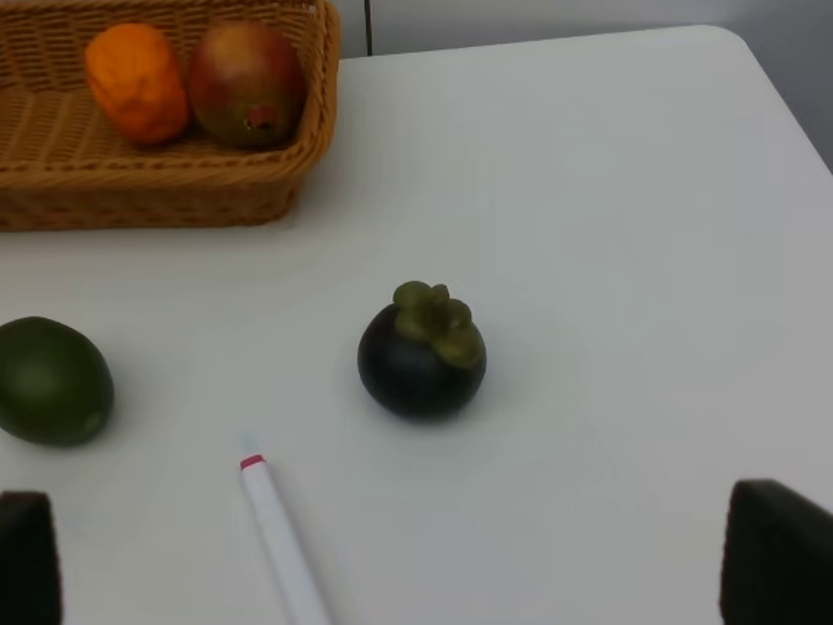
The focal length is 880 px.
Query: Excluding the object nearer the left edge of the view, which one remains, the lime or the mangosteen? Return JSON.
Result: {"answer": "the mangosteen"}
Query: To keep clear of the lime, which way should the gripper head, right or left, from the camera's view? Return JSON.
Result: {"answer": "right"}
Query: If the tan basket at (116,193) gets towed away from the middle of the image, which side goes first, right or left? Return JSON.
Result: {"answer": "left"}
